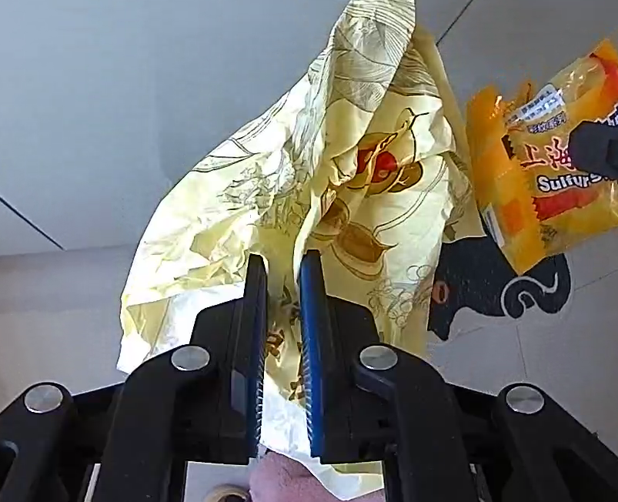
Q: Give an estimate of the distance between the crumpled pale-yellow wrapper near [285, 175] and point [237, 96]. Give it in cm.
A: 23.0 centimeters
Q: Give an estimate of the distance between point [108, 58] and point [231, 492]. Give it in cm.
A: 76.0 centimeters
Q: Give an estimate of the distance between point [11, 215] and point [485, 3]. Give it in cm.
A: 55.0 centimeters
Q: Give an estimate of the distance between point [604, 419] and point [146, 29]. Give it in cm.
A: 127.9 centimeters
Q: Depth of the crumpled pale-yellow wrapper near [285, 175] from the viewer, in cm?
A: 11.7 centimeters
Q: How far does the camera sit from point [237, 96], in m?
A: 0.324 meters
